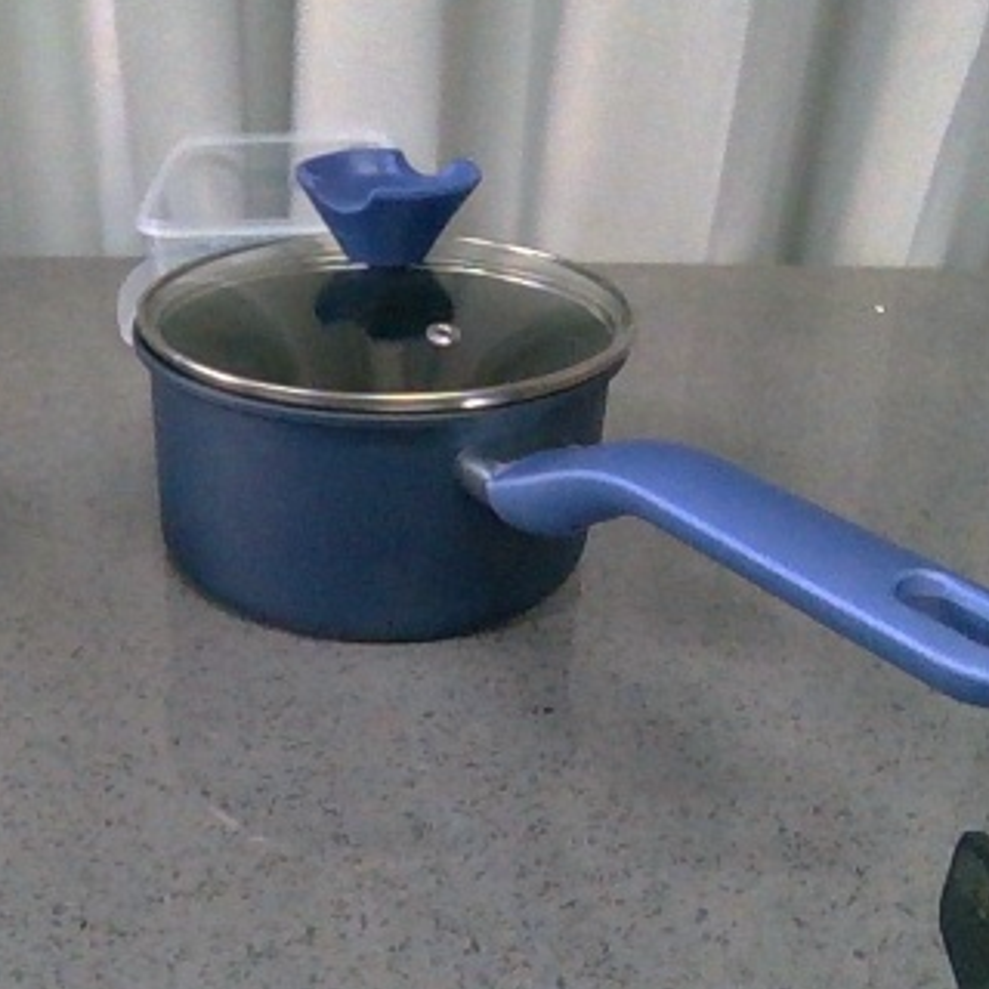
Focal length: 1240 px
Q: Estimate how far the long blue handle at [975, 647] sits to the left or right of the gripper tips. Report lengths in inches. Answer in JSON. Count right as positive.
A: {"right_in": 4.7}
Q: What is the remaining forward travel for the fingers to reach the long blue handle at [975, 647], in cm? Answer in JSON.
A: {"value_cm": 12.3}
